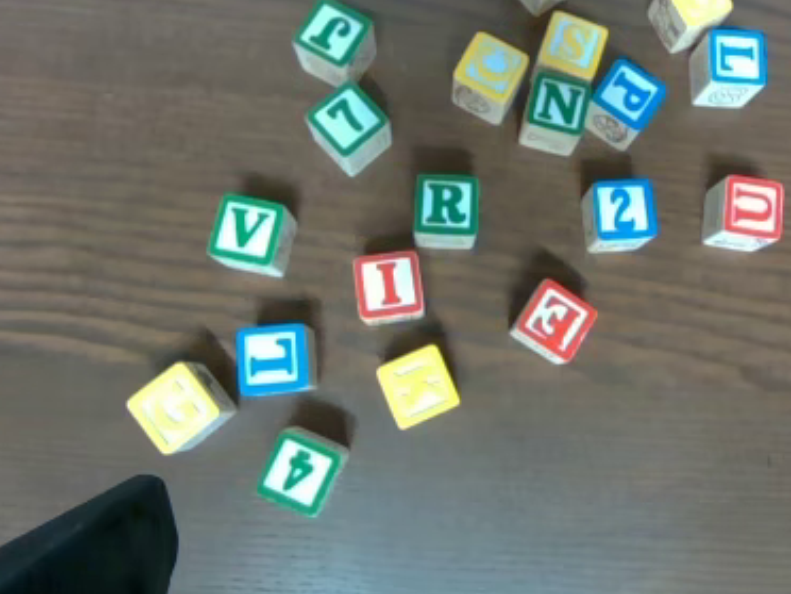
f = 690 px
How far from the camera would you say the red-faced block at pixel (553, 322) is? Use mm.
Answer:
326 mm.
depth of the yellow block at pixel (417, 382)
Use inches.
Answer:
12.4 in.
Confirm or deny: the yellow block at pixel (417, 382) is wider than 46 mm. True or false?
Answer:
False.
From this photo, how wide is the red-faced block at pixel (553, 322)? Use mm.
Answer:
31 mm.
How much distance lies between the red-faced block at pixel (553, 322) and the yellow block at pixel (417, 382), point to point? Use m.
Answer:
0.069 m.
